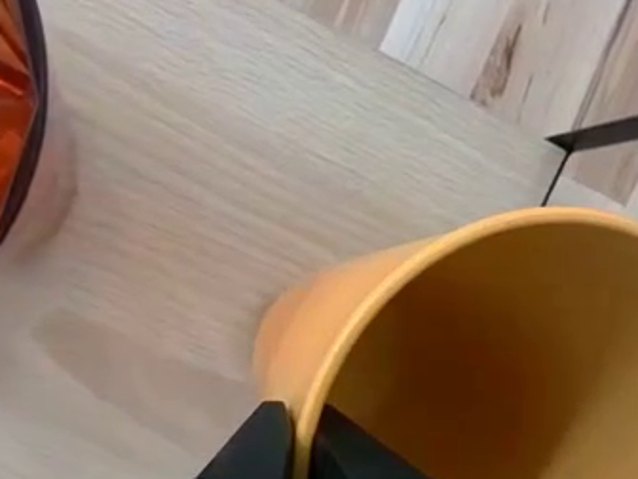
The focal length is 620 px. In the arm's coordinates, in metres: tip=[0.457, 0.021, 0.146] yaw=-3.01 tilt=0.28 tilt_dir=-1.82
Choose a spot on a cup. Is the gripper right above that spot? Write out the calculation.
Cup: pixel (530, 343)
Going straight down, the gripper lands at: (244, 348)
Gap right in the picture ≈ 0.058 m
Gap up in the picture ≈ 0.011 m
Picture right, in the arm's axes = (cos(yaw), sin(yaw)) = (cos(-3.01), sin(-3.01)) = (-0.991, -0.131)
Picture up, in the arm's axes = (-sin(yaw), cos(yaw)) = (0.131, -0.991)
Move = gap right × picture right + gap up × picture up = 0.058 × (-0.991, -0.131) + 0.011 × (0.131, -0.991) = (-0.056, -0.018) m
New position = tip + move = (0.457, 0.021) + (-0.056, -0.018) = (0.401, 0.003) m
Distance to move = √((-0.056)² + (-0.018)²) = 0.059 m
Lined up (within 0.02 m)? 0.059 ≥ 0.02, so no
